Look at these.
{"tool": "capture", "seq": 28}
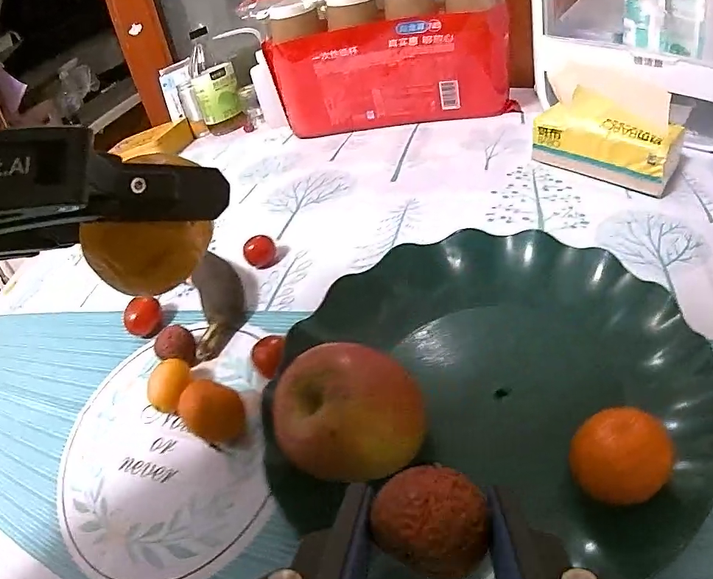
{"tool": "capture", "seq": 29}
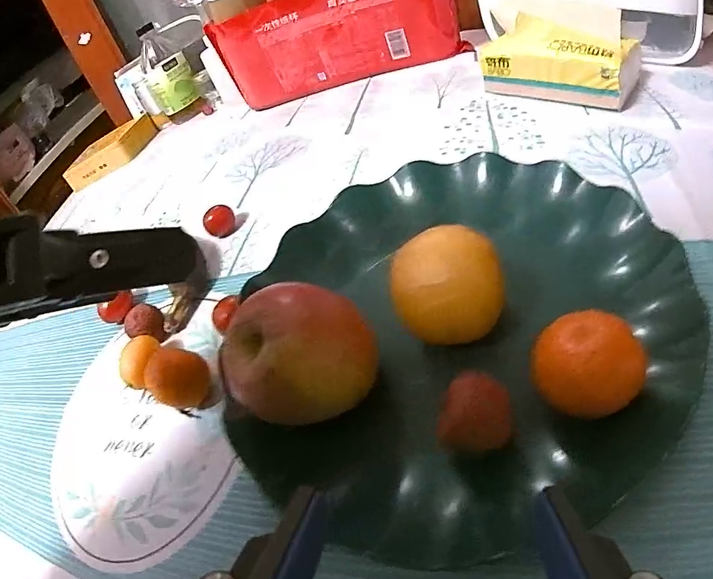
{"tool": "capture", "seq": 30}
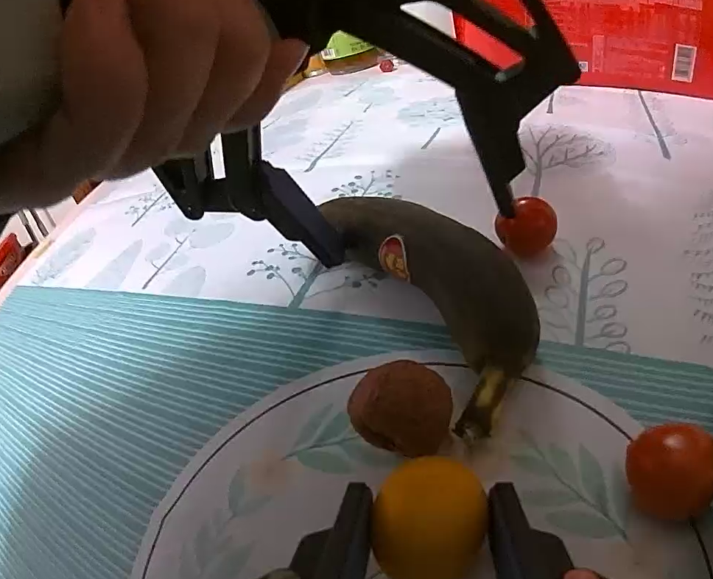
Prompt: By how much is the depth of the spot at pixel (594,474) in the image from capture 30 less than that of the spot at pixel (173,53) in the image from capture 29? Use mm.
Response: 533 mm

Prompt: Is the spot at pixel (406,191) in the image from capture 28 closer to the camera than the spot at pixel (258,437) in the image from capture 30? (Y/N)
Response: N

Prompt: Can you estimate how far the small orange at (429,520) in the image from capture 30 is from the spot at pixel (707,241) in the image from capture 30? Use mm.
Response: 198 mm

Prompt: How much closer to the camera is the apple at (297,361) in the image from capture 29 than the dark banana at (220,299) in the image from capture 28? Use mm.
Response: 148 mm

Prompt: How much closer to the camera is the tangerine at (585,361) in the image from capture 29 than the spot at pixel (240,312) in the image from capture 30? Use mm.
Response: 76 mm

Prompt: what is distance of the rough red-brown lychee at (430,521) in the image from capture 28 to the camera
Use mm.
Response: 91 mm

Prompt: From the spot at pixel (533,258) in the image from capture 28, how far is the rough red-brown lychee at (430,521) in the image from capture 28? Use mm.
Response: 223 mm

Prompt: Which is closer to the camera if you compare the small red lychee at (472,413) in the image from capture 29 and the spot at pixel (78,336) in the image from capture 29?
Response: the small red lychee at (472,413) in the image from capture 29

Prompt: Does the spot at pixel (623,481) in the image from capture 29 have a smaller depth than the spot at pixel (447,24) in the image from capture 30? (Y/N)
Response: Y

